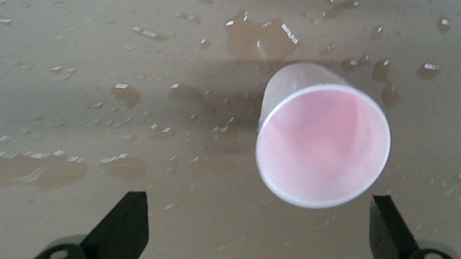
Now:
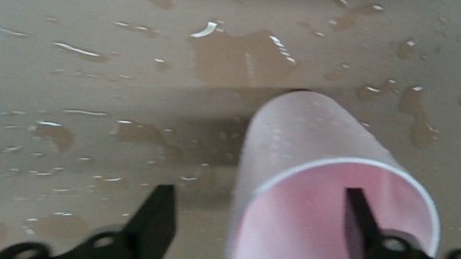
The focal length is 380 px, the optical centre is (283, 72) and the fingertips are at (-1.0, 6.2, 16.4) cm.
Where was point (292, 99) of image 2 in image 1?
[296, 66]
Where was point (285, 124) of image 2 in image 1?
[290, 76]
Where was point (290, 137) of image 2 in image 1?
[294, 81]
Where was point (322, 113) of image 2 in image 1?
[317, 71]
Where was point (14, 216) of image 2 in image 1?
[93, 157]
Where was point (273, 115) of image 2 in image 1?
[284, 76]
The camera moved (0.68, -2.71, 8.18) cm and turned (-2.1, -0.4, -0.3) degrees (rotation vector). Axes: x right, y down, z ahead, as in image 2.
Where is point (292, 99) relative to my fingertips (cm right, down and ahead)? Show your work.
Same point in image 1: (296, 66)
Lens distortion: small
Without the rotation = (296, 66) rotated by (2.1, 0.4, 0.3) degrees = (299, 52)
Disparity in y = 52 - 99 = -47 px
Pixels from centre = 52 - 72 = -20 px
Depth = (focal length * move down - pixels from centre * move ahead) / disparity = (380 * (-2.71) - (-20) * 8.18) / (-47) = (-1029.8 - (-163.6)) / (-47) = -866.2 / (-47) = 18.4 cm
Right of the camera = (x - centre x) * depth / focal length = (292 - 283) * 18.4 / 380 = 0.4 cm
Down from the camera = (y - centre y) * depth / focal length = (99 - 72) * 18.4 / 380 = 1.3 cm
From the fingertips = (right, down, depth) - fingertips = (0.4, 1.3, 18.4) - (-1.0, 6.2, 16.4) = (1.4, -4.9, 2.0) cm
Between the fingers? no
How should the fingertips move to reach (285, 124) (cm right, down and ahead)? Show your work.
Same point in image 1: (290, 76)
Lens distortion: small
Without the rotation = (290, 76) rotated by (2.1, 0.4, 0.3) degrees = (293, 62)
Disparity in y = 62 - 124 = -62 px
Pixels from centre = 62 - 72 = -10 px
Depth = (focal length * move down - pixels from centre * move ahead) / disparity = (380 * (-2.71) - (-10) * 8.18) / (-62) = (-1029.8 - (-81.8)) / (-62) = -948 / (-62) = 15.3 cm
Right of the camera = (x - centre x) * depth / focal length = (285 - 283) * 15.3 / 380 = 0.1 cm
Down from the camera = (y - centre y) * depth / focal length = (124 - 72) * 15.3 / 380 = 2.1 cm
From the fingertips = (right, down, depth) - fingertips = (0.1, 2.1, 15.3) - (-1.0, 6.2, 16.4) = (1.1, -4.1, -1.1) cm
Between the fingers? no
